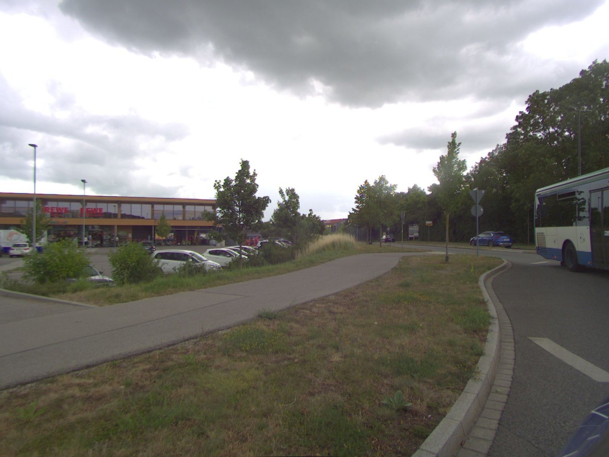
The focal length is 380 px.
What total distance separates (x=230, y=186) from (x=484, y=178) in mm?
45414

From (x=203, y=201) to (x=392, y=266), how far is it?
59596mm

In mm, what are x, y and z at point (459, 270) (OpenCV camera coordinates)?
(4883, 1261, 11940)

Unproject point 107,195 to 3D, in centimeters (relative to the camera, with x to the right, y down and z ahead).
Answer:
(-3283, -530, 6256)

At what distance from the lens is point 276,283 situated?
31.3 feet

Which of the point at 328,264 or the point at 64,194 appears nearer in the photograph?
the point at 328,264

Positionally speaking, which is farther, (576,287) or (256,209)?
(256,209)

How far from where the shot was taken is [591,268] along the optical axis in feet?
40.0

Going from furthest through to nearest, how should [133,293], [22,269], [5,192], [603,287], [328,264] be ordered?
[5,192], [328,264], [22,269], [603,287], [133,293]

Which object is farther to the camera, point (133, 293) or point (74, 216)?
point (74, 216)

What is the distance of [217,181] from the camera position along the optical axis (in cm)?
2026

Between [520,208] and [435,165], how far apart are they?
3055cm

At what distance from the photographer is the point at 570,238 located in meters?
13.0

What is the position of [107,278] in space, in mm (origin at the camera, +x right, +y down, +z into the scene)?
(-6421, 1575, 12284)

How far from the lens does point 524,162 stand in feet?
119

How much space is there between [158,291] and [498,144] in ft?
215

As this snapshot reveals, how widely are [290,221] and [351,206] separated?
8.31 meters

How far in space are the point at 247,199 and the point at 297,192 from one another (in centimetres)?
1736

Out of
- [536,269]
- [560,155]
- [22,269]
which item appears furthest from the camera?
[560,155]

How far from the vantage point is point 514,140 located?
135ft

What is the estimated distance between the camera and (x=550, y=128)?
3702 cm

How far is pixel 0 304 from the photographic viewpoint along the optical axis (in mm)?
7800

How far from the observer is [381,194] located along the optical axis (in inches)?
1278
